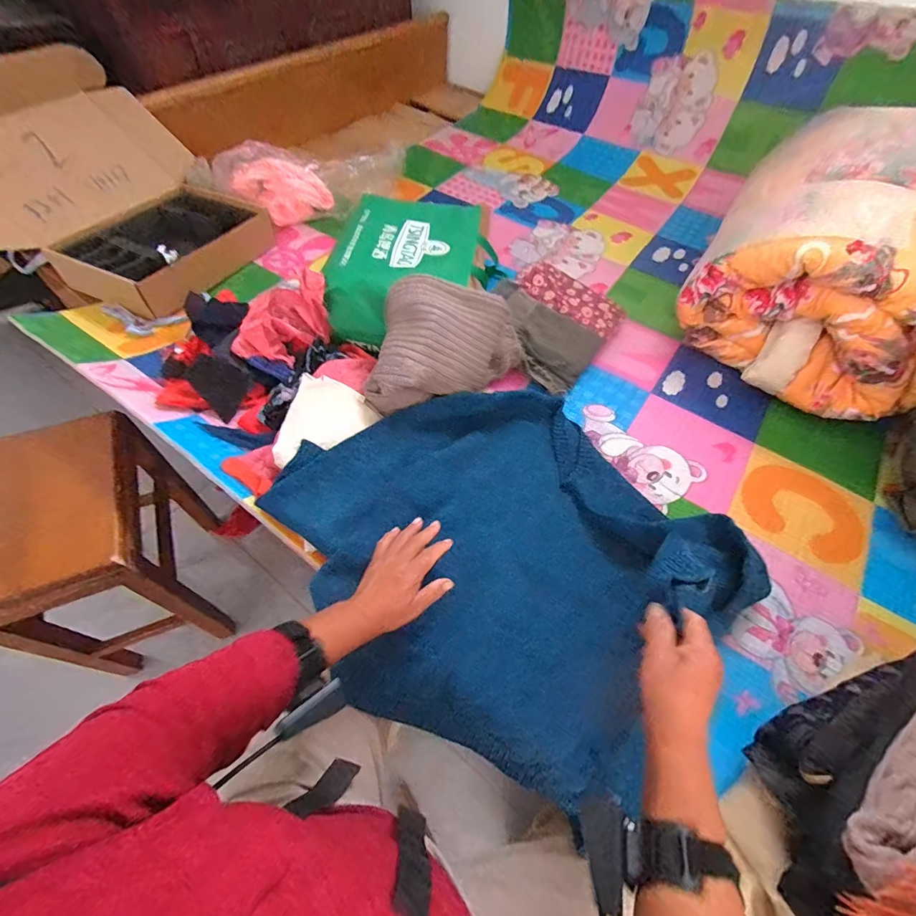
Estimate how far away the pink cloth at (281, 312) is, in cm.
78.7
